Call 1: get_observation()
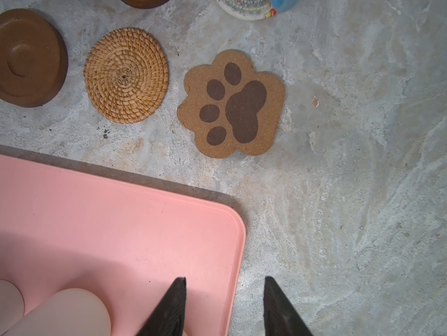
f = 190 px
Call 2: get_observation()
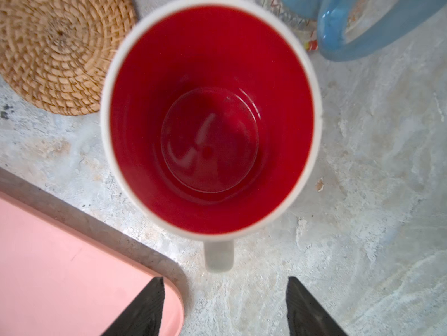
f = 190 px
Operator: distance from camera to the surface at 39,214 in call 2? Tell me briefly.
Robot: 14.0 centimetres or so.
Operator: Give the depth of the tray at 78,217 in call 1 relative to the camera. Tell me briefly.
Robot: Depth: 24.0 centimetres.
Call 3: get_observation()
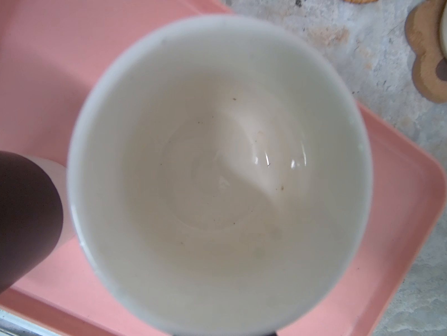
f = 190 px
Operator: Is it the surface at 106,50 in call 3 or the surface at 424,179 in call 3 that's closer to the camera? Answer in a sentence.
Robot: The surface at 106,50 in call 3 is closer to the camera.
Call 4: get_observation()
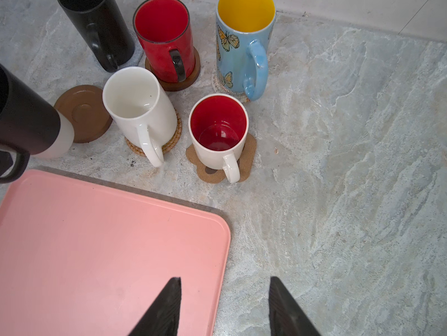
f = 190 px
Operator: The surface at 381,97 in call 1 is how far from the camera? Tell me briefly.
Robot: 22.5 centimetres or so.
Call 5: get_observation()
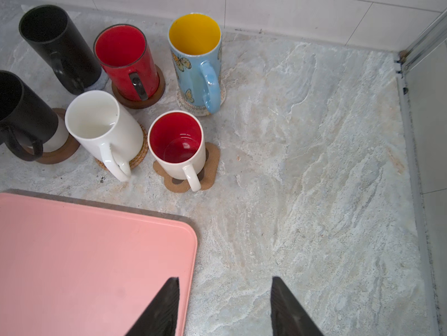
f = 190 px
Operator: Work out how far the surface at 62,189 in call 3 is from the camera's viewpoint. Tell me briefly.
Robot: Looks like 12.9 centimetres.
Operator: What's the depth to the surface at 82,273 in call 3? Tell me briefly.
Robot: Approximately 15.3 centimetres.
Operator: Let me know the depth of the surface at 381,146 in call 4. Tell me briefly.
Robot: Roughly 35.6 centimetres from the viewpoint.
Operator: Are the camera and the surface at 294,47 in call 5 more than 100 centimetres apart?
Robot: Nope
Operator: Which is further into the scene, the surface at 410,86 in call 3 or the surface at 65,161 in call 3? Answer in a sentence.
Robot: The farther one is the surface at 410,86 in call 3.
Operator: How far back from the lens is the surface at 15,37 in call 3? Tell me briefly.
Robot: About 14.4 centimetres from the camera.
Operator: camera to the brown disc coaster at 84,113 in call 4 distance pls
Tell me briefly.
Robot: 35.8 centimetres, roughly.
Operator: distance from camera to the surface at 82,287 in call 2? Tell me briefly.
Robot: Estimated at 15.3 centimetres.
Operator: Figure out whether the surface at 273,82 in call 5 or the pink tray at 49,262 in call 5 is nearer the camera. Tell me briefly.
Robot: Closer: the pink tray at 49,262 in call 5
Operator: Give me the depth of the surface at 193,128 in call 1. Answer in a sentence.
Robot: Its depth is about 23.0 centimetres.
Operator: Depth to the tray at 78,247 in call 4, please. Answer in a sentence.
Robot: The tray at 78,247 in call 4 sits about 29.4 centimetres away.
